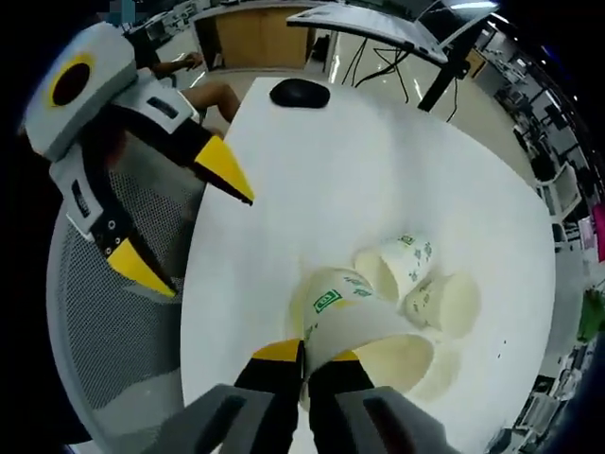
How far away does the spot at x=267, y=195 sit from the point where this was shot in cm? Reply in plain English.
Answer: Relative to the camera, the spot at x=267, y=195 sits at a depth of 24.4 cm.
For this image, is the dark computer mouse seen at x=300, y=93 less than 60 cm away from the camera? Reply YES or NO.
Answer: YES
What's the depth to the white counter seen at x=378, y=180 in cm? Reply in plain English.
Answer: The white counter seen at x=378, y=180 appears at a camera distance of 25.8 cm.
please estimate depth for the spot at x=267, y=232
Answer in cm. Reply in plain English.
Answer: Relative to the camera, the spot at x=267, y=232 sits at a depth of 23.6 cm.
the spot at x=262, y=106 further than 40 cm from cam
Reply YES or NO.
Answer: NO
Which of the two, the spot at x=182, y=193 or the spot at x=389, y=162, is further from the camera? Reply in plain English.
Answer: Between the spot at x=182, y=193 and the spot at x=389, y=162, the more distant from the lens is the spot at x=389, y=162.
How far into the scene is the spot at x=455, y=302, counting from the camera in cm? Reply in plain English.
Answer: The camera sees the spot at x=455, y=302 at a depth of 15.3 cm.
